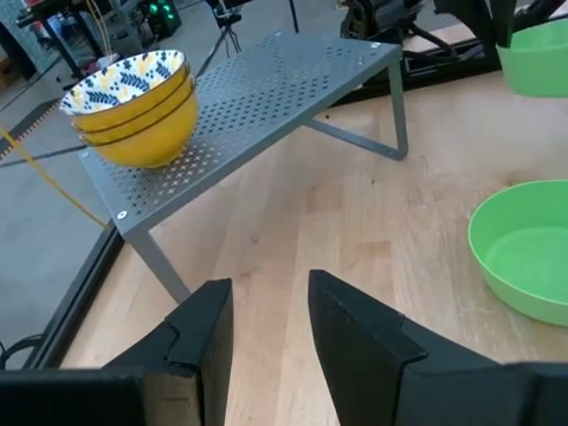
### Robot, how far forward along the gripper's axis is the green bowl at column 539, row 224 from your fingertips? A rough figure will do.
20 cm

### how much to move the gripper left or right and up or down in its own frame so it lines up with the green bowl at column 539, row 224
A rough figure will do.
right 24 cm, down 6 cm

